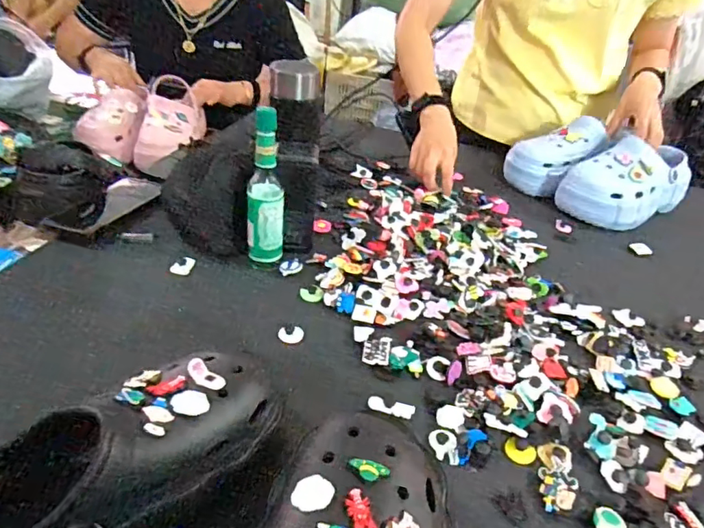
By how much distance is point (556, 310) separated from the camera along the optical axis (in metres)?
0.60

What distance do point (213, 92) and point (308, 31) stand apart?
1601 millimetres

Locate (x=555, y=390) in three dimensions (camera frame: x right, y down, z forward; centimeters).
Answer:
(19.3, 12.0, 49.4)

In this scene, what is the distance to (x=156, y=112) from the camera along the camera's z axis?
1012 millimetres

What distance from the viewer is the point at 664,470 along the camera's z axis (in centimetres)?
43.3

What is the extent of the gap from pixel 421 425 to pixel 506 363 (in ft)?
0.40

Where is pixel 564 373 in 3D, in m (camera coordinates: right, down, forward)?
(0.211, 0.108, 0.515)

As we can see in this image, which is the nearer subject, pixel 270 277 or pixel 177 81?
pixel 270 277

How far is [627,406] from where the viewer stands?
49.2 cm

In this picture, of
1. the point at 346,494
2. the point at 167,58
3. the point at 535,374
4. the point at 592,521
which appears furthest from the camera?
the point at 167,58

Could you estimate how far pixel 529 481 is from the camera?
42.2cm

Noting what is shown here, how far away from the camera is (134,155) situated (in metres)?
1.01

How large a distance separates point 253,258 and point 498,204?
0.40 meters

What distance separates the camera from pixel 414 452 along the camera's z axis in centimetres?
34.9

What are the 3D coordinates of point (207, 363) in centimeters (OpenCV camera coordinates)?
(-10.6, 7.3, 39.1)

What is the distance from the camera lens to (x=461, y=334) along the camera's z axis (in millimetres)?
558

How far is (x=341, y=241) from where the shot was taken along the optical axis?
27.33 inches

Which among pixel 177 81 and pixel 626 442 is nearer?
pixel 626 442

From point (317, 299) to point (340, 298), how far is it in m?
0.03

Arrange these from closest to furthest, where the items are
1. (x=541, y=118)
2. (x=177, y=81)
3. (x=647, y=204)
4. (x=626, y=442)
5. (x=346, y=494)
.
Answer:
(x=346, y=494)
(x=626, y=442)
(x=647, y=204)
(x=541, y=118)
(x=177, y=81)

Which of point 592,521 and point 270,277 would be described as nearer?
point 592,521

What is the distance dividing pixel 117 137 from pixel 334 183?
18.78 inches

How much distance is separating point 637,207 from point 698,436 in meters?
0.41
